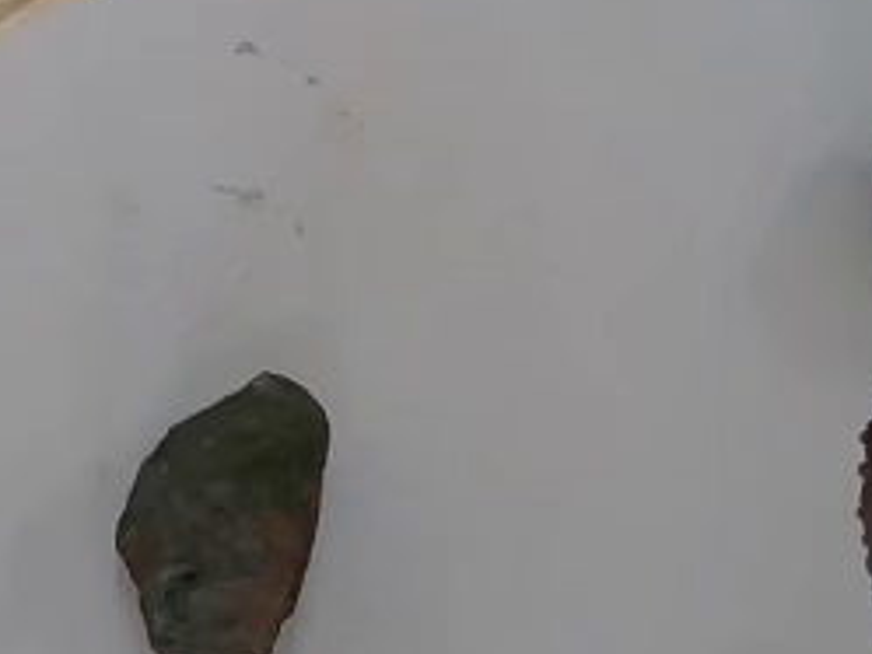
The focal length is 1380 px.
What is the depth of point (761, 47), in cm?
17.1
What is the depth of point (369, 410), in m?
0.15
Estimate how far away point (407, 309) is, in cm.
15.6
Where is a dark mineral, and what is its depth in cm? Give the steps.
Pixel: (225, 501)
Edges: (132, 491), (310, 545)
Apparent span = sqrt((310 - 132)^2 + (545 - 491)^2) = 186 px
Real span: about 1.8 cm
Distance from the camera = focal length * real span / apparent span = 1380 * 1.8 / 186 = 13.4 cm
